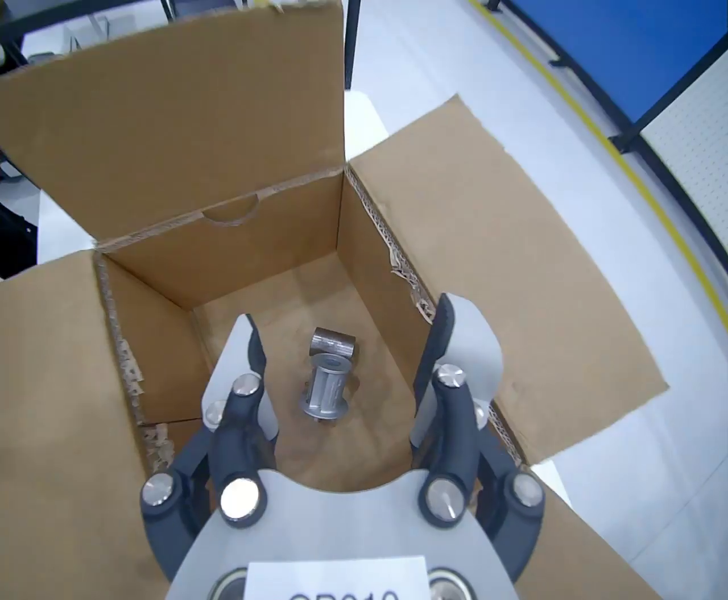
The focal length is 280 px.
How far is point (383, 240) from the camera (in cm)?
24.9
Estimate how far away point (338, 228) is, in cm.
35.2
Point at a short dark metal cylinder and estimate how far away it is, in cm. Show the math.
Position in the image: (333, 342)
Edge pixels: (311, 340), (355, 349)
Size in pixels = √((355 - 311)² + (349 - 340)²) = 45 px
Physical size ≈ 5.1 cm
Distance = focal length · physical size / size in pixels = 280 · 5.1 / 45 = 31.7 cm
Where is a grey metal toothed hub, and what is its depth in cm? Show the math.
Position in the image: (325, 392)
Edge pixels: (323, 419), (329, 353)
Size in pixels = √((329 - 323)² + (419 - 353)²) = 66 px
Physical size ≈ 6.4 cm
Distance = focal length · physical size / size in pixels = 280 · 6.4 / 66 = 27.2 cm
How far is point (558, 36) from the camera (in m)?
1.584
